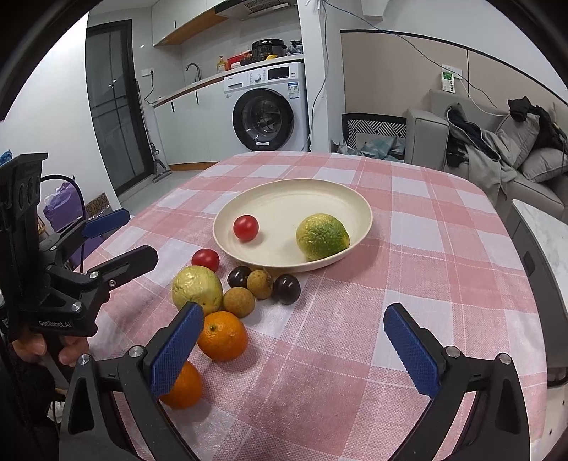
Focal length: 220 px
How far is the red tomato at (245, 227) from me, looking through this camera? Give it in centimeters. Leave out the unit. 25.1
What is the distance between the camera and the yellow-green citrus at (322, 237)? Give it in centimeters. Leave out the unit. 19.8
Which one is closer up, the pale green guava at (197, 287) or the cream plate at (301, 191)? pale green guava
